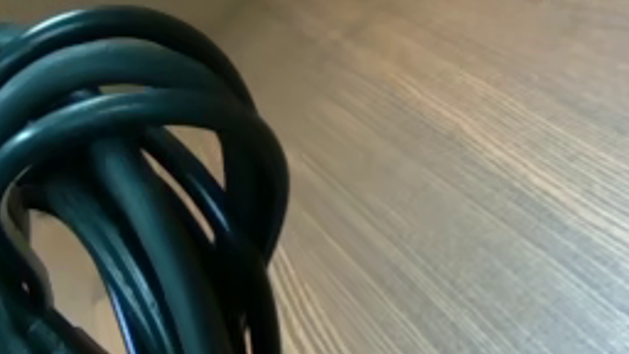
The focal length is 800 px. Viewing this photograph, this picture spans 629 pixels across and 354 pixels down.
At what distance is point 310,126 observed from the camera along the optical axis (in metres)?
0.583

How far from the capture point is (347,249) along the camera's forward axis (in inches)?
18.05

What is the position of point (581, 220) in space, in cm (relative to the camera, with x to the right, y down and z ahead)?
(11.8, 2.0, 37.5)

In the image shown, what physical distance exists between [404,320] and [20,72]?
325 millimetres

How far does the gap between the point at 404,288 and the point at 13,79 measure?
0.338 m

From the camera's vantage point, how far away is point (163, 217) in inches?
3.26

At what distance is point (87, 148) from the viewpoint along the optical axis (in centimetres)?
8.6

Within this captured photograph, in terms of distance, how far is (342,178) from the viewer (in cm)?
51.3

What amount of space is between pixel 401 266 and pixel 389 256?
13 mm

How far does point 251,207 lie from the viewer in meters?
0.092

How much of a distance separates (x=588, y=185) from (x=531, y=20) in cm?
15.8

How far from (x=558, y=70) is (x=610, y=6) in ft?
0.166

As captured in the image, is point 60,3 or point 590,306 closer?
point 590,306

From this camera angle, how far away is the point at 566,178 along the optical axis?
15.70 inches

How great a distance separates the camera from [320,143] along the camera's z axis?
55.9 centimetres

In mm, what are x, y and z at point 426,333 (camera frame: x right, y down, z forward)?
(51, 73, 381)

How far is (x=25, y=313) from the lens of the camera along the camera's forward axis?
0.356ft

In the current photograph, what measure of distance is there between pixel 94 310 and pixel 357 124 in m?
0.242

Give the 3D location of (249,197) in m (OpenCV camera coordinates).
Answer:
(-0.008, 0.002, 0.092)
